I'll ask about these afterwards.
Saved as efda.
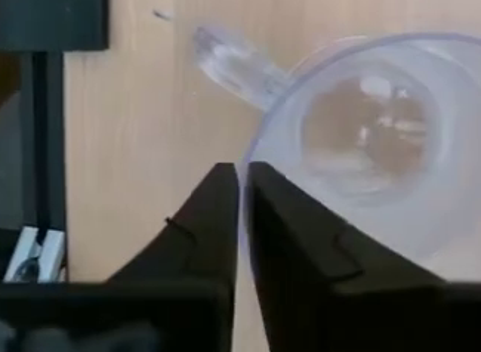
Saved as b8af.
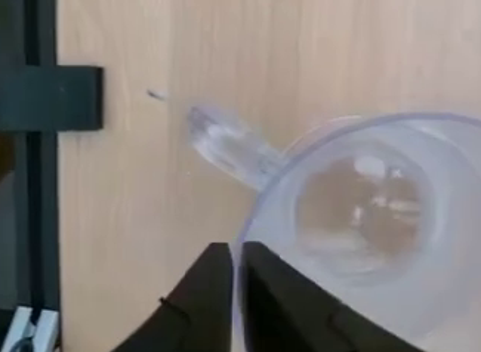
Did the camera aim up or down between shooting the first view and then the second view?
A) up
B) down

A

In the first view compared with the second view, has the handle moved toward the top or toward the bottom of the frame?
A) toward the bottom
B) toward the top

B

